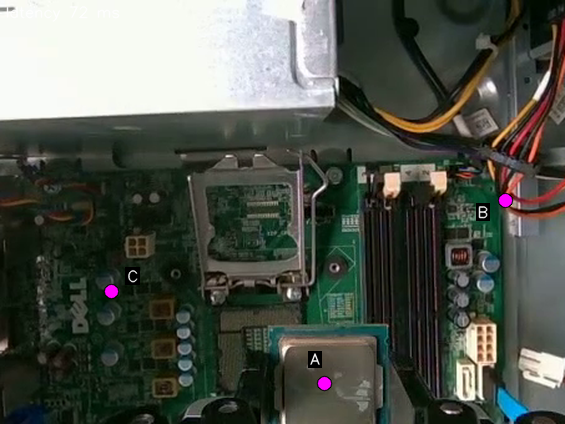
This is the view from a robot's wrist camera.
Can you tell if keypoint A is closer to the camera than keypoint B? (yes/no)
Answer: yes
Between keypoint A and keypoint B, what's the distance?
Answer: Roughly 11.4 cm in a straight line.
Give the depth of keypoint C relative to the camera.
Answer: About 23.6 cm.
